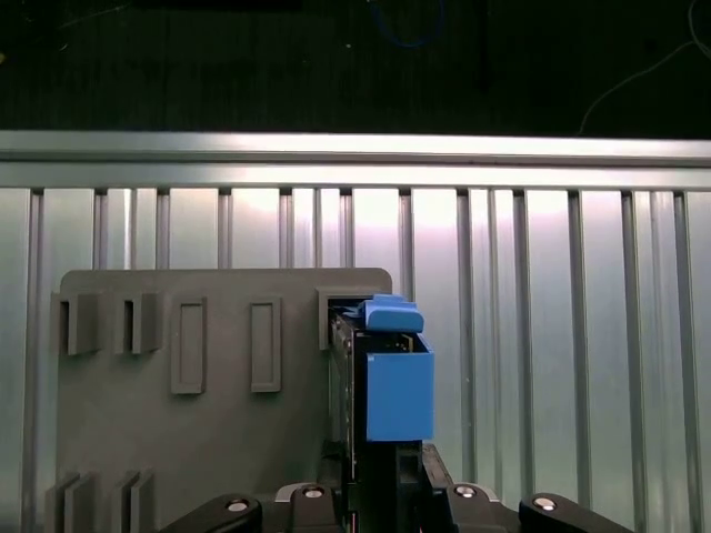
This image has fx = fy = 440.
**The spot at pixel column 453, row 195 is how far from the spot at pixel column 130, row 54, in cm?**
109.7cm

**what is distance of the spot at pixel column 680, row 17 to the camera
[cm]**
120.2cm

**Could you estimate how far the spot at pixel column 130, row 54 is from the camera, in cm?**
106.6cm

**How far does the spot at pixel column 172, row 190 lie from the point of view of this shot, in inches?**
11.1in

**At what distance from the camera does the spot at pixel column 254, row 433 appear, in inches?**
10.8in

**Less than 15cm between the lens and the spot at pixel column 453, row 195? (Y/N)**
N

